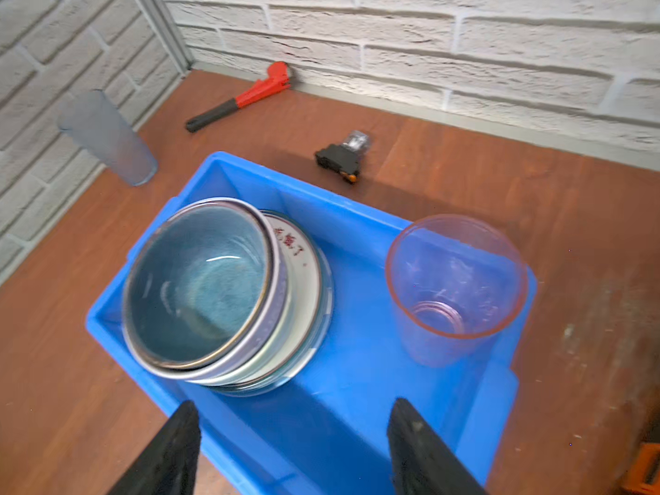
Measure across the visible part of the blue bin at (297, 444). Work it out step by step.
Real size ≈ 37.8 cm
Edge pixels: (109, 285), (501, 433)
Size in pixels = √((501 − 109)² + (433 − 285)²) = 419 px
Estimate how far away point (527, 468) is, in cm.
25.9
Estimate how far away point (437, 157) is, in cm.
42.4
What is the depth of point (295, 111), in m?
0.551
